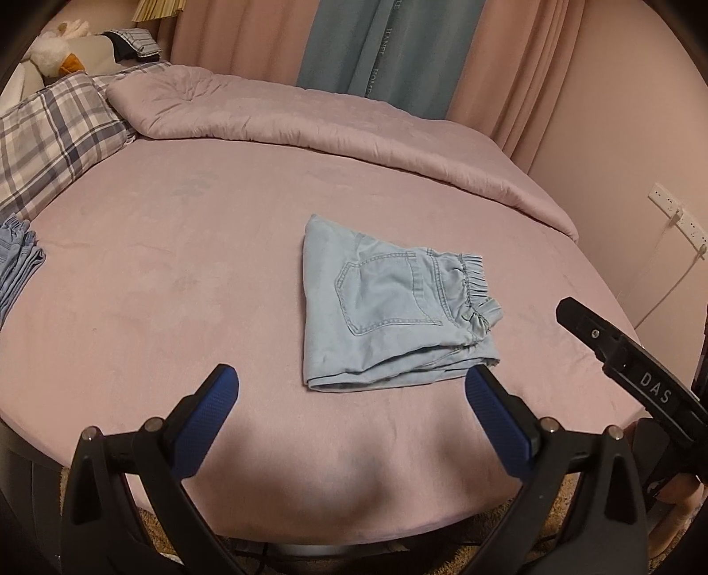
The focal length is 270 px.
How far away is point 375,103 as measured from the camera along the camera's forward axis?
3.295 ft

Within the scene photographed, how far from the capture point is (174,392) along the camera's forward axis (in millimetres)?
173

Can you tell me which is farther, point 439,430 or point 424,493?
point 439,430

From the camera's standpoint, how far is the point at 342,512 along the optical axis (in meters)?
0.143

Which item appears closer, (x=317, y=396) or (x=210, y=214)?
(x=317, y=396)

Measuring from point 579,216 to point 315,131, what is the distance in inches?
49.39

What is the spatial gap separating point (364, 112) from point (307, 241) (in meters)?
0.820

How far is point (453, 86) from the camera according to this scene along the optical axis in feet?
3.359

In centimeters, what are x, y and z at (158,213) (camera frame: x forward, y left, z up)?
(31.7, 28.9, 11.0)

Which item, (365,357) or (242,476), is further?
(365,357)

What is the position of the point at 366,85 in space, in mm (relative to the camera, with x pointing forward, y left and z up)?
(1020, -58, 943)

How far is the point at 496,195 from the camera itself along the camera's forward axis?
67.0 cm

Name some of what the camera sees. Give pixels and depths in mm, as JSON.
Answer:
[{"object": "pants", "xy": [390, 306], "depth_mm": 266}, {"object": "pink bed", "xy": [177, 266], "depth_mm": 263}]

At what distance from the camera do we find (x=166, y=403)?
0.536 ft

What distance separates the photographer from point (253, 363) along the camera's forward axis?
21.4cm

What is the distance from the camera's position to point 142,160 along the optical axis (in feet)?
1.395

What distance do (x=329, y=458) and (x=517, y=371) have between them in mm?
235

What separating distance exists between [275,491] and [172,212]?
375 millimetres
